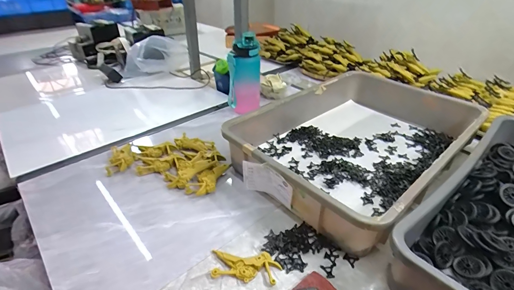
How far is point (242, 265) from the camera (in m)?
0.43
